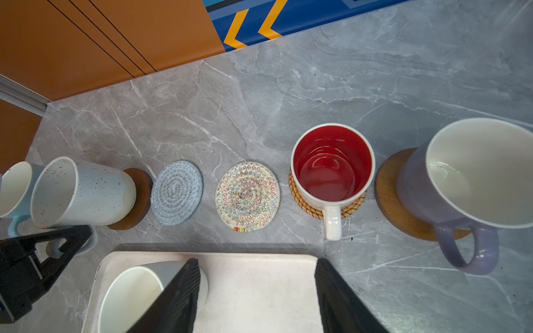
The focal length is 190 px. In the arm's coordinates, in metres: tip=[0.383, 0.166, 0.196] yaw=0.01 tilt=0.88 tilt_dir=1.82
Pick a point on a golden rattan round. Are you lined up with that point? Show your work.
Golden rattan round: pixel (309, 211)
Where the gripper would land, going straight down: (295, 249)
Offset right in the picture: about 0.024 m
Offset up in the picture: about 0.046 m
Picture right, in the arm's axes = (cos(yaw), sin(yaw)) = (cos(0.01), sin(0.01)) = (1.000, 0.010)
Picture up, in the arm's axes = (-sin(yaw), cos(yaw)) = (-0.010, 1.000)
Move = offset right * picture right + offset up * picture up = 0.024 * (1.000, 0.010) + 0.046 * (-0.010, 1.000) = (0.024, 0.046) m
Goal = tip + move = (0.383, 0.166) + (0.024, 0.046) = (0.407, 0.212) m
Length of the move = sqrt(0.024^2 + 0.046^2) = 0.052 m
Lined up (within 0.02 m)? 0.052 >= 0.02, so no
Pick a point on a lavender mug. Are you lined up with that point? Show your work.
Lavender mug: pixel (475, 173)
Where the gripper would land, going straight down: (295, 249)
Offset right in the picture: about 0.203 m
Offset up in the picture: about 0.073 m
Picture right, in the arm's axes = (cos(yaw), sin(yaw)) = (cos(0.01), sin(0.01)) = (1.000, 0.010)
Picture up, in the arm's axes = (-sin(yaw), cos(yaw)) = (-0.010, 1.000)
Move = offset right * picture right + offset up * picture up = 0.203 * (1.000, 0.010) + 0.073 * (-0.010, 1.000) = (0.202, 0.075) m
Goal = tip + move = (0.383, 0.166) + (0.202, 0.075) = (0.585, 0.241) m
Length of the move = sqrt(0.202^2 + 0.075^2) = 0.215 m
Lined up (within 0.02 m)? 0.215 >= 0.02, so no
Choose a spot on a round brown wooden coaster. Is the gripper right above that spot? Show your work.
Round brown wooden coaster: pixel (141, 198)
Where the gripper would land, going straight down: (295, 249)
Offset right in the picture: about -0.271 m
Offset up in the picture: about 0.080 m
Picture right, in the arm's axes = (cos(yaw), sin(yaw)) = (cos(0.01), sin(0.01)) = (1.000, 0.010)
Picture up, in the arm's axes = (-sin(yaw), cos(yaw)) = (-0.010, 1.000)
Move = offset right * picture right + offset up * picture up = -0.271 * (1.000, 0.010) + 0.080 * (-0.010, 1.000) = (-0.272, 0.077) m
Goal = tip + move = (0.383, 0.166) + (-0.272, 0.077) = (0.111, 0.243) m
Length of the move = sqrt((-0.272)^2 + 0.077^2) = 0.283 m
Lined up (within 0.02 m)? 0.283 >= 0.02, so no
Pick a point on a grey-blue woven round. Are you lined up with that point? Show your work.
Grey-blue woven round: pixel (177, 193)
Where the gripper would land, going straight down: (295, 249)
Offset right in the picture: about -0.199 m
Offset up in the picture: about 0.085 m
Picture right, in the arm's axes = (cos(yaw), sin(yaw)) = (cos(0.01), sin(0.01)) = (1.000, 0.010)
Picture up, in the arm's axes = (-sin(yaw), cos(yaw)) = (-0.010, 1.000)
Move = offset right * picture right + offset up * picture up = -0.199 * (1.000, 0.010) + 0.085 * (-0.010, 1.000) = (-0.200, 0.083) m
Goal = tip + move = (0.383, 0.166) + (-0.200, 0.083) = (0.183, 0.249) m
Length of the move = sqrt((-0.200)^2 + 0.083^2) = 0.217 m
Lined up (within 0.02 m)? 0.217 >= 0.02, so no
